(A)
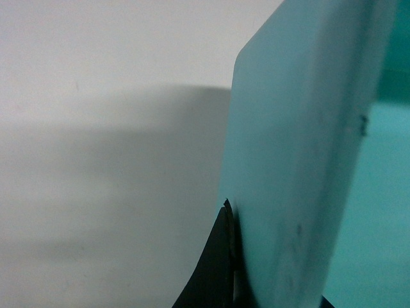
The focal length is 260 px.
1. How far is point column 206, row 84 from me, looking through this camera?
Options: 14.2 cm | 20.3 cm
20.3 cm
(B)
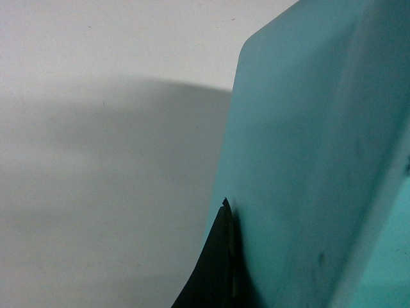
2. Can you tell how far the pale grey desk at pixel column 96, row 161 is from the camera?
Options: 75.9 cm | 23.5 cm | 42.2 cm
23.5 cm
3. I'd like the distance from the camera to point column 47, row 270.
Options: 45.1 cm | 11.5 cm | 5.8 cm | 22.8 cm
22.8 cm
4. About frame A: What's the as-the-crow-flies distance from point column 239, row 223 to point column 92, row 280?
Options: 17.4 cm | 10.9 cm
17.4 cm
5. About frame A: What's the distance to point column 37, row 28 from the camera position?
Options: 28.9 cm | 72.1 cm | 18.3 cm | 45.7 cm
18.3 cm
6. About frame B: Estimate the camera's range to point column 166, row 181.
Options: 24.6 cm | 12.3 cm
24.6 cm
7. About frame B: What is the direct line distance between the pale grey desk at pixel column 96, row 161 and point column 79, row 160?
1.5 cm
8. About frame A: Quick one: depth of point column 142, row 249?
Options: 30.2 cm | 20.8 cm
20.8 cm
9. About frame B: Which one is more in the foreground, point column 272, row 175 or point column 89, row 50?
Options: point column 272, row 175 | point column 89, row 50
point column 272, row 175
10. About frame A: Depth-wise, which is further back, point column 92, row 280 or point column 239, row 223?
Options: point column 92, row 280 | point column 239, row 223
point column 92, row 280
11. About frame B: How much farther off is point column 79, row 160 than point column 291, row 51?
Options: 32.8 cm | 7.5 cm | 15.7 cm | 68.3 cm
15.7 cm
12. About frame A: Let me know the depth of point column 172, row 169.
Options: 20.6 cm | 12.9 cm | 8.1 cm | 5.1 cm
20.6 cm
